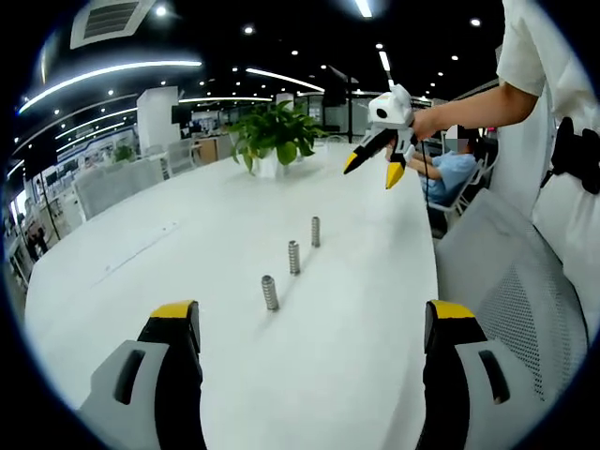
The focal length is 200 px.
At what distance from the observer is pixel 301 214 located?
48.9 cm

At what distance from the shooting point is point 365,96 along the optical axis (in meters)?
5.00

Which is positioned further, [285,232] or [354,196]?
[354,196]

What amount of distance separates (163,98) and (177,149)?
3.13 metres

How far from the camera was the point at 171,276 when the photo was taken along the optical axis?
281 millimetres

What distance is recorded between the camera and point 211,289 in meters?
0.27

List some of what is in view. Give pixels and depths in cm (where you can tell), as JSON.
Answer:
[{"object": "grey mesh chair", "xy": [506, 282]}, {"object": "leafy green plant", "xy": [273, 136], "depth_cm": 64.3}]

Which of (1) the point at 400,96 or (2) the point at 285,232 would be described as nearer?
(1) the point at 400,96

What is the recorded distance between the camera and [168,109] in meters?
3.80

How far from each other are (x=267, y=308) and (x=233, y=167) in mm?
918

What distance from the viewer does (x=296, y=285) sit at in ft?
0.93

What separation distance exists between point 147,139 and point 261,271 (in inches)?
222.64

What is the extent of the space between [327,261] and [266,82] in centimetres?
650.0

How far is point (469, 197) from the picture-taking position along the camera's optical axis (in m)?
2.24

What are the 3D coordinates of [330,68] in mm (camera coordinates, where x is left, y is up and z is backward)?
(-216, 1462, -1518)

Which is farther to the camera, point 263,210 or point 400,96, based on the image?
point 263,210

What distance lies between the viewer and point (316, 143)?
5.552 ft

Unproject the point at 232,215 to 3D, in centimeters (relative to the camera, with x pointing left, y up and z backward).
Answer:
(19.4, 1.1, -48.9)
